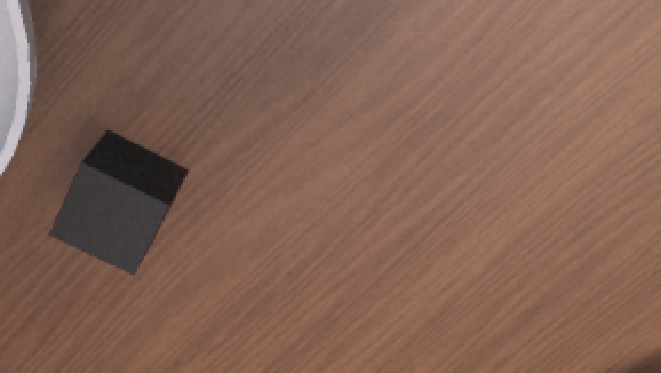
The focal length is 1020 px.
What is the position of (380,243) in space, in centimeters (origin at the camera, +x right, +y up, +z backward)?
(1.7, -2.0, -35.5)

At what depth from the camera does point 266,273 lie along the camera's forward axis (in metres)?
0.365

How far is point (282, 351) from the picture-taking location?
377 mm

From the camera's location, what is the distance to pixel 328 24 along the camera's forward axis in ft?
1.071

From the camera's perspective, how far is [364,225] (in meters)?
0.353

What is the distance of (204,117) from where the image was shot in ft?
1.126

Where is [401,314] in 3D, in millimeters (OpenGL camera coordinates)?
(25, -46, -366)

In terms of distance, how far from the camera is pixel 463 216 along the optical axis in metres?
0.348

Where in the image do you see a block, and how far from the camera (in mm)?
(117, 202), 327 mm

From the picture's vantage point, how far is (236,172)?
350 mm

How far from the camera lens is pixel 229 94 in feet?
1.113
